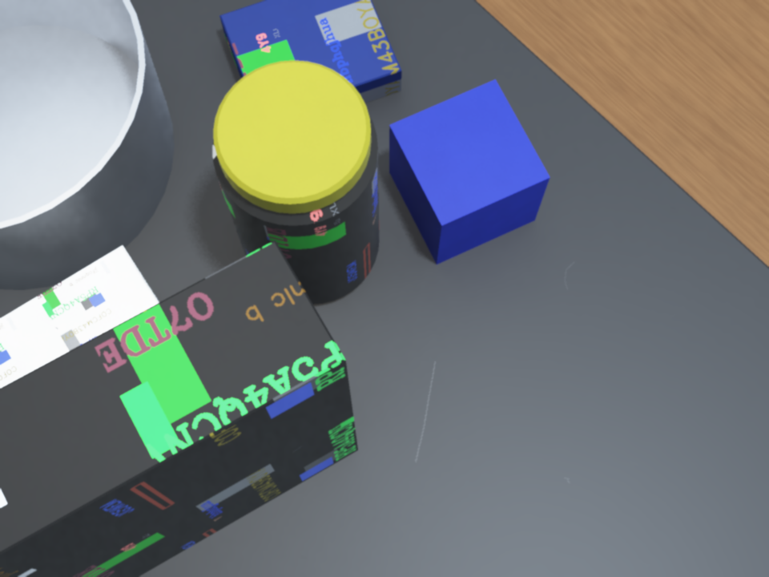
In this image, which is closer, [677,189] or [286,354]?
[286,354]

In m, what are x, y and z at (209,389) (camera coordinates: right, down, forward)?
(-0.062, 0.036, 0.406)

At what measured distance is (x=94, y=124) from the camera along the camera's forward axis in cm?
65.0

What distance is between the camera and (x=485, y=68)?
66.5cm

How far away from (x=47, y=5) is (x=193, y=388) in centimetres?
33.5

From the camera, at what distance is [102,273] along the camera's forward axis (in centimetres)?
54.9

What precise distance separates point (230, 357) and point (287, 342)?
0.83 inches

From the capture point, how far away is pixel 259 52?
0.64m

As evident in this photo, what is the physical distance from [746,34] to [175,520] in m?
1.27

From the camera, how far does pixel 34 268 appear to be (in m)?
0.59

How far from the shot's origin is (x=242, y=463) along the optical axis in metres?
0.47

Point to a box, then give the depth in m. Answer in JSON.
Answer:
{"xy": [316, 39], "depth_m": 0.642}

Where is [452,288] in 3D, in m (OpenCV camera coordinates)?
(0.037, 0.000, 0.625)

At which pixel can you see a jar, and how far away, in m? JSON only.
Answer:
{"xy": [302, 172], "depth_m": 0.486}

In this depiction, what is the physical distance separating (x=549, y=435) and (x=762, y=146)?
1018 mm

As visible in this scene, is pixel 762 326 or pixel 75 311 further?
pixel 762 326

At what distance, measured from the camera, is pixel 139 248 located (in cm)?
63.1

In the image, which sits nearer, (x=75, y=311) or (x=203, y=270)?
(x=75, y=311)

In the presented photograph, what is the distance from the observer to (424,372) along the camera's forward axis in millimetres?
610
